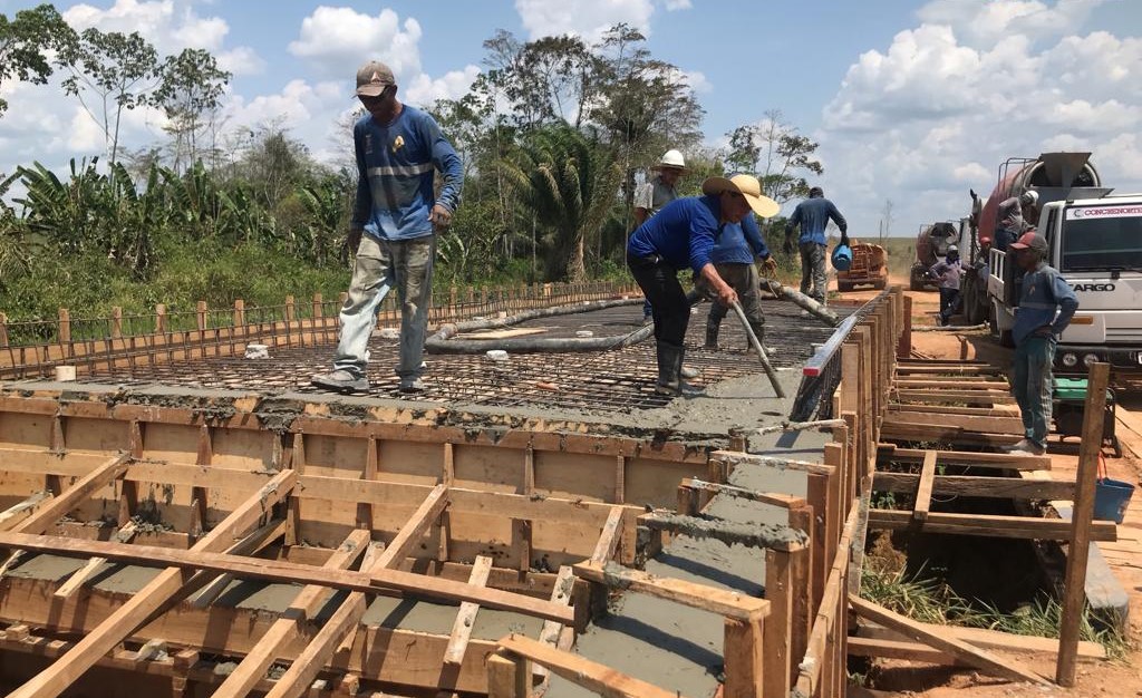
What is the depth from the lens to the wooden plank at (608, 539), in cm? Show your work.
Edges: (622, 506), (598, 565)
True size parallel to the image plane ~ 28.6 cm
Size in pixels = sqrt((622 - 598)**2 + (565 - 506)**2) = 64 px
Focal length ~ 780 px
Depth = focal length * true size / size in pixels = 780 * 28.6 / 64 = 348.6 cm
